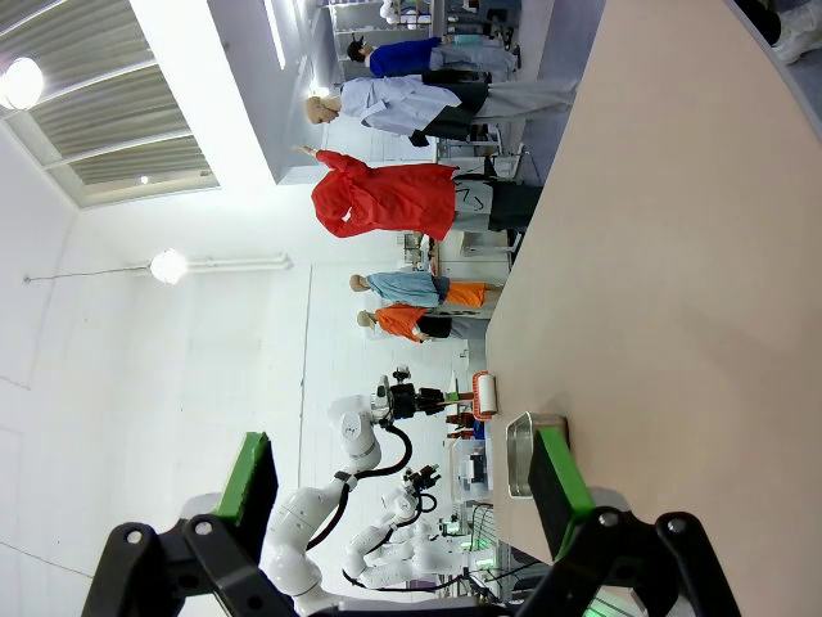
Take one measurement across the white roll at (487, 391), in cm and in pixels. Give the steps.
Physical span ≈ 10.3 cm
Edge pixels: (487, 374), (487, 413)
Apparent span = 413 − 374 = 39 px
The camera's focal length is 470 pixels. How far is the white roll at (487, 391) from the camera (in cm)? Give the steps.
Depth = focal length × physical span ÷ apparent span = 470 × 10.3 ÷ 39 = 124.1 cm
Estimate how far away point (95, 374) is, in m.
4.120
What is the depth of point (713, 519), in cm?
27.0
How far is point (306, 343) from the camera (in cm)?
516.4
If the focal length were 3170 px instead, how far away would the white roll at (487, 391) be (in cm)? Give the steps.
Depth = focal length × physical span ÷ apparent span = 3170 × 10.3 ÷ 39 = 837.2 cm
